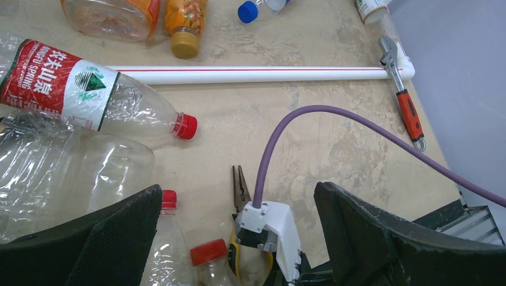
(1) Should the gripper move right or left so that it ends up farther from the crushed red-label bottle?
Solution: Right.
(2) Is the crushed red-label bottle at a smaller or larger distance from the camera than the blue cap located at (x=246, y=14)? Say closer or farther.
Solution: Closer.
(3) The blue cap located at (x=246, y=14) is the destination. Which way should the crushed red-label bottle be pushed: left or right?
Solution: Right.
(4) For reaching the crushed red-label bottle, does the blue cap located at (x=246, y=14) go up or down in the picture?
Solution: Down.
